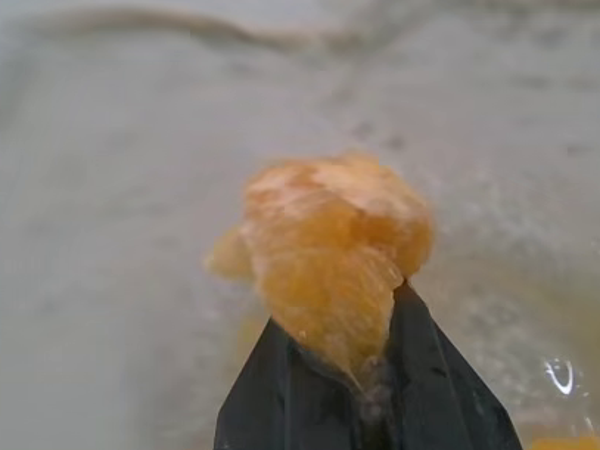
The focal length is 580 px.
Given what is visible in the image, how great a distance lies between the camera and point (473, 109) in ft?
0.485

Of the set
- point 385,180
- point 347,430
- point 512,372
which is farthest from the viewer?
point 512,372

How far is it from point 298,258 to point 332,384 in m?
0.016

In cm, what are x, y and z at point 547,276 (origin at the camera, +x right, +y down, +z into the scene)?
(6.0, 1.2, 14.2)

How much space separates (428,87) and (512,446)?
4.12 inches

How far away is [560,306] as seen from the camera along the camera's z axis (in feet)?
0.462

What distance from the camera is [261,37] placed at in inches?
6.19

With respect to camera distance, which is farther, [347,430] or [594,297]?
[594,297]

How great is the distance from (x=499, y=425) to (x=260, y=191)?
0.044m

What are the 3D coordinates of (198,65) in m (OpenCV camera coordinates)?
(-0.027, -0.042, 0.156)

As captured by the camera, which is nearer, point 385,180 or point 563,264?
point 385,180

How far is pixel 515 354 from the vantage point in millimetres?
137

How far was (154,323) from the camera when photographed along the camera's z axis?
13.7cm

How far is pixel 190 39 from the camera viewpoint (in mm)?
158

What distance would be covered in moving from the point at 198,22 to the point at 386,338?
117 millimetres

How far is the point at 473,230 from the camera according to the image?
145 millimetres

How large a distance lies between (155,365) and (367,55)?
0.309 feet

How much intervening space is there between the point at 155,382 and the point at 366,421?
0.258 feet

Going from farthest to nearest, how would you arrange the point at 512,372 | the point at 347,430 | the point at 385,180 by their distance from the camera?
the point at 512,372
the point at 385,180
the point at 347,430

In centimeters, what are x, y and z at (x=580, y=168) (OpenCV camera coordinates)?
(6.8, -1.4, 14.3)

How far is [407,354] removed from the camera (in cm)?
7.0

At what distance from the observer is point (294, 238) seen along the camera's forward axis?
0.248ft
